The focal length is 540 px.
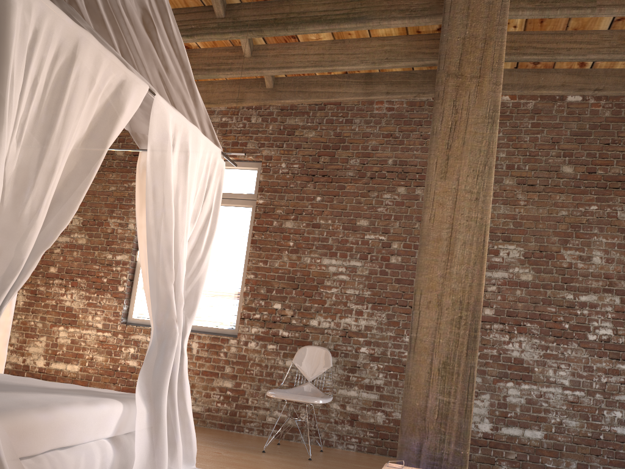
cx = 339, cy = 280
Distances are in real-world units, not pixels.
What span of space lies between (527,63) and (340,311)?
9.16ft

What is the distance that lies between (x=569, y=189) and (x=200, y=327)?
146 inches

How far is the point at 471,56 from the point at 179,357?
226 cm

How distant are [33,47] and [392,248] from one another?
3.49m

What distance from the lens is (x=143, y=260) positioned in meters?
3.44

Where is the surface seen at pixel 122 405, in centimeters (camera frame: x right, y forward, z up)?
(-119, 297, -69)

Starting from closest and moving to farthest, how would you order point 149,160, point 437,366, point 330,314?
point 437,366
point 149,160
point 330,314

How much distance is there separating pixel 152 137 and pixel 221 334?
2888mm

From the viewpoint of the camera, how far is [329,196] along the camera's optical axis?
17.1 ft

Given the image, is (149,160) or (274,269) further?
(274,269)

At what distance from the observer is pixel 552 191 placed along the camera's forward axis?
15.7ft

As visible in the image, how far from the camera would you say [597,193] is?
4.69 meters

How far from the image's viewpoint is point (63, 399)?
9.10ft

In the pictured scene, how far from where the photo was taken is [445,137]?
2.35m

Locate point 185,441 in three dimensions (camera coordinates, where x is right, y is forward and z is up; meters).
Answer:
(-0.94, 3.28, -0.98)

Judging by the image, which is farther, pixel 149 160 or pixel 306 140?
pixel 306 140

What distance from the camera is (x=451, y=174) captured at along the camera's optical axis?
2322 mm

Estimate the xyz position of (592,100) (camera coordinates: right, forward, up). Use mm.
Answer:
(2258, 4808, 1612)

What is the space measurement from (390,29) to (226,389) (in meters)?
3.55

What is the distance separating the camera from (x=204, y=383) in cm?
524

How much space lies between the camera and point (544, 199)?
478 cm

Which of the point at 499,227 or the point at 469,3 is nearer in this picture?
the point at 469,3

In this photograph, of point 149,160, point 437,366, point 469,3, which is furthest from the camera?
point 149,160
